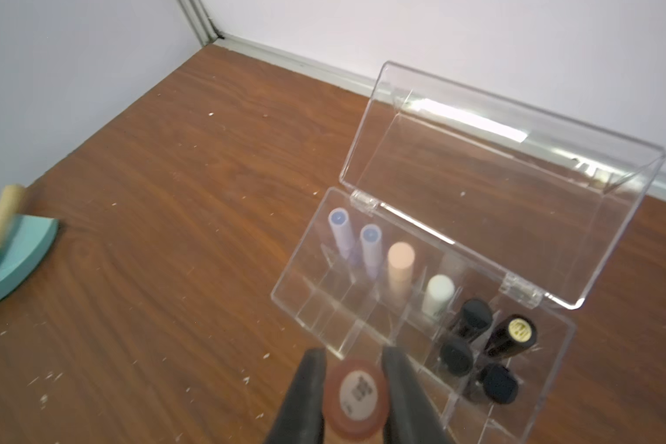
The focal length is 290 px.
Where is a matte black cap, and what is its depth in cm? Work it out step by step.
Pixel: (497, 378)
Opposite edges: (485, 394), (512, 373)
Apparent span = √((512 - 485)² + (394 - 373)²) = 34 px
Actual span ≈ 2.1 cm
Depth = focal length · actual span / apparent span = 290 · 2.1 / 34 = 17.9 cm
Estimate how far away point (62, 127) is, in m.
0.481
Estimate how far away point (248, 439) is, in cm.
24.3
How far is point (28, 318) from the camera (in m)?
0.330
